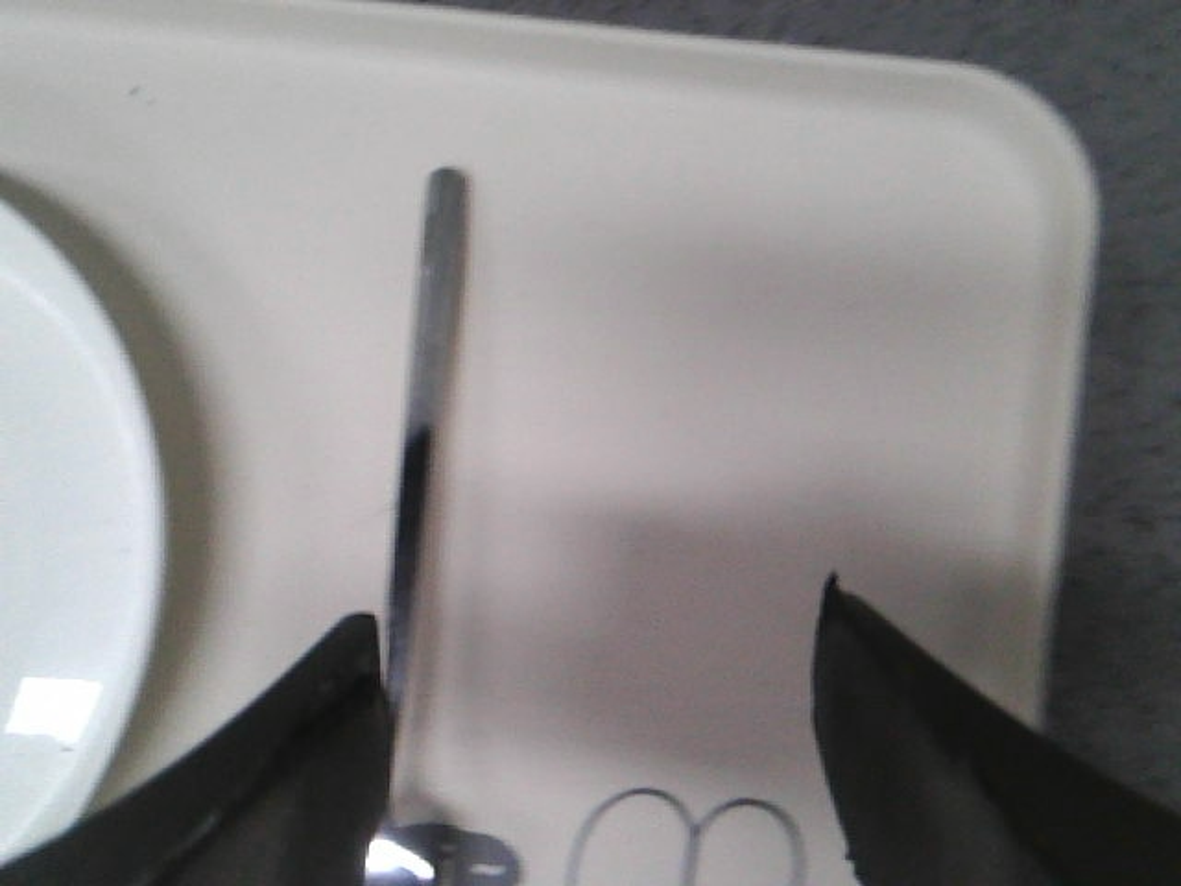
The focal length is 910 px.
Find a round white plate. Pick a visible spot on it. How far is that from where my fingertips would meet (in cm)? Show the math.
Where the fingertips would meet: at (608, 671), depth ≈ 11.7 cm
Round white plate: at (80, 471), depth ≈ 19.6 cm
Forward = object depth - fingertip depth = 19.6 - 11.7 = 7.9 cm
Right of the fingertips ≈ -11.1 cm
Down from the fingertips ≈ -2.1 cm
Straight-line distance = √(forward² + right² + down²) = √(7.9² + (-11.1)² + (-2.1)²) = 13.8 cm
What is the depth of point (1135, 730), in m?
0.19
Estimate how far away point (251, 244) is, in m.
0.21
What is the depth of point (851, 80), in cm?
20.1
